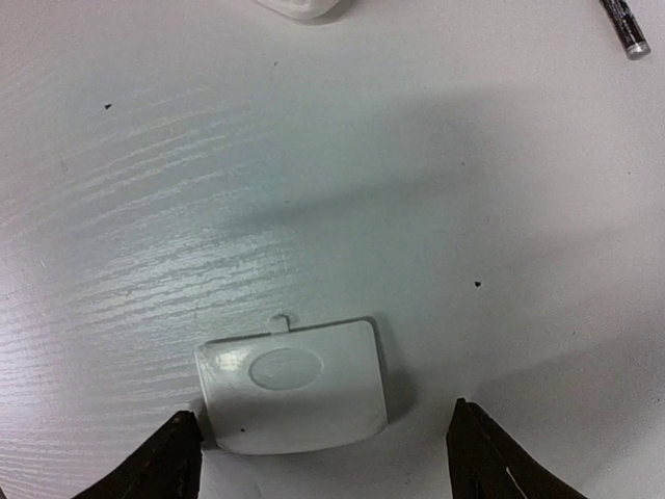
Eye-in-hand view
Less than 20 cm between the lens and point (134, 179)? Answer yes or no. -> yes
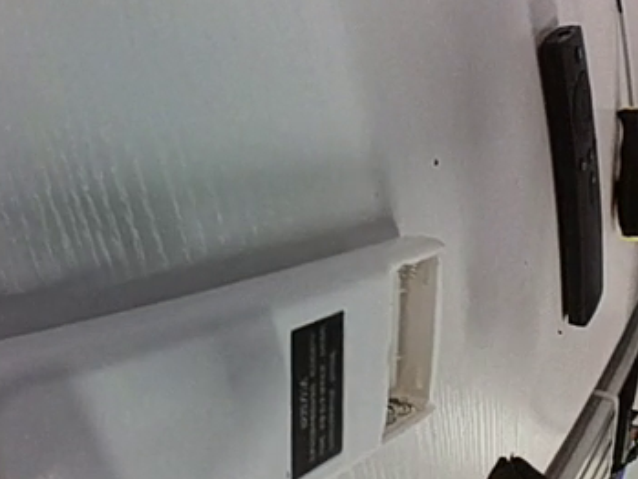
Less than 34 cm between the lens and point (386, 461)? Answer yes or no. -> yes
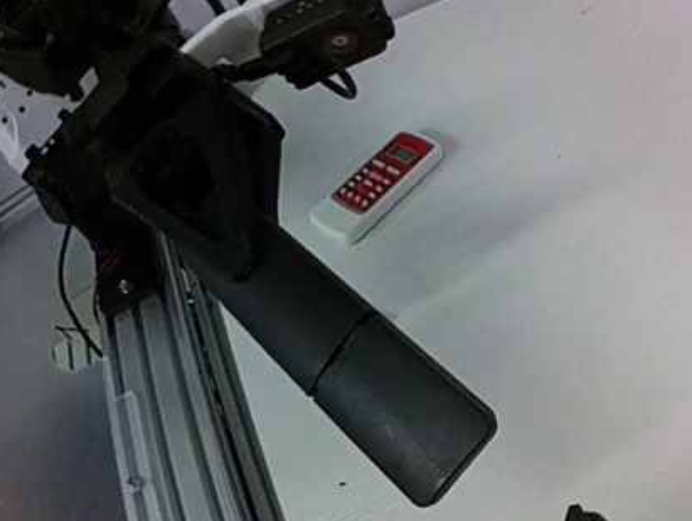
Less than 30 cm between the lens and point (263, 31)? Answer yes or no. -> yes
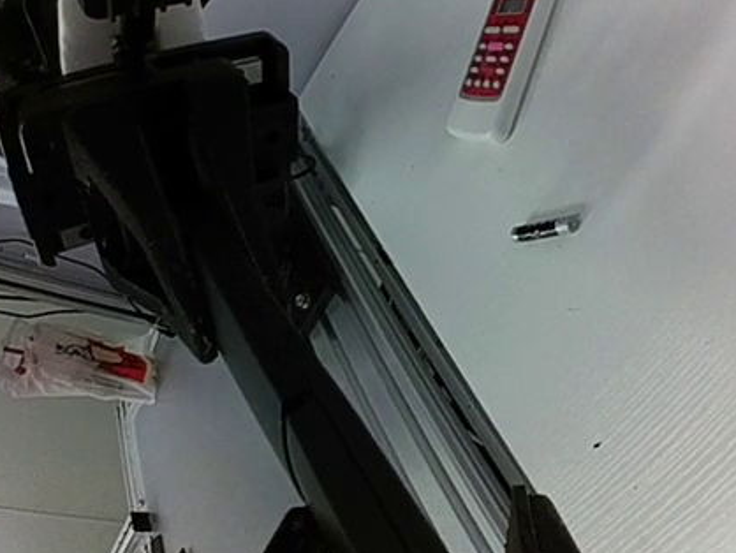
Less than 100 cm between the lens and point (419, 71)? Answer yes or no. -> yes
